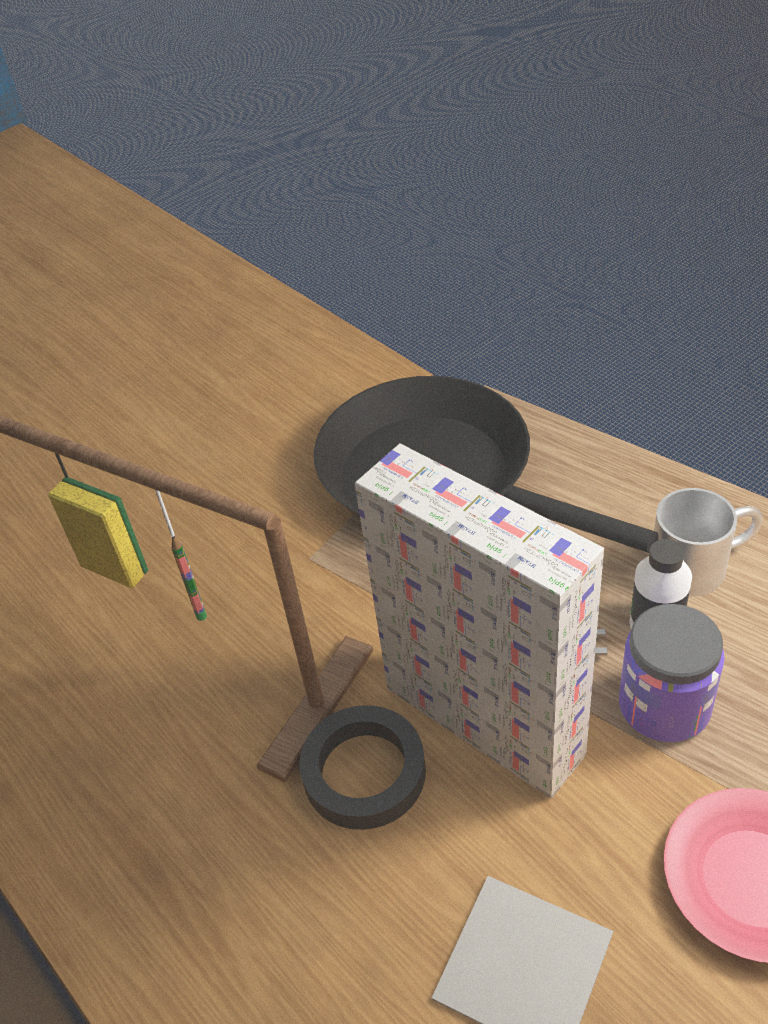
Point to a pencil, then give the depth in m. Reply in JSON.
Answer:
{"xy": [188, 579], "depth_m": 0.941}

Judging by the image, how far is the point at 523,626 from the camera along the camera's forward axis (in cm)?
76.5

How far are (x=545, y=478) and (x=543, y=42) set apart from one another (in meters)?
2.763

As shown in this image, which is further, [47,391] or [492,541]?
[47,391]

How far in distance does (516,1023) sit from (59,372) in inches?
38.82

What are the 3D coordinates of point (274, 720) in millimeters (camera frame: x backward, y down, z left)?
(-992, 196, 103)

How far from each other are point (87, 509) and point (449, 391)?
0.499 metres

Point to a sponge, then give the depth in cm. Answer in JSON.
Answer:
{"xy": [99, 531], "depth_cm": 91.3}

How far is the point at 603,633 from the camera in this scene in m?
1.008

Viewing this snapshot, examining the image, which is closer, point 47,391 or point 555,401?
point 47,391

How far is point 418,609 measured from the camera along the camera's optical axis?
860mm

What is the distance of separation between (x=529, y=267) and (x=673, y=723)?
6.101 ft

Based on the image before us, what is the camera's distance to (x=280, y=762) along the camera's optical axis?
0.946m

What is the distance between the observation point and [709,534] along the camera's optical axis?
3.512 feet

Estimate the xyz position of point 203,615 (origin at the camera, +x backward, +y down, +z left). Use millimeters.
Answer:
(-979, 96, 168)

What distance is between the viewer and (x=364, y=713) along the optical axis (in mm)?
960

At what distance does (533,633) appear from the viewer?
2.500ft

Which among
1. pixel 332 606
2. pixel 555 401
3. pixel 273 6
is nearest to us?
pixel 332 606

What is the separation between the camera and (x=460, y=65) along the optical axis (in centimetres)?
340.6
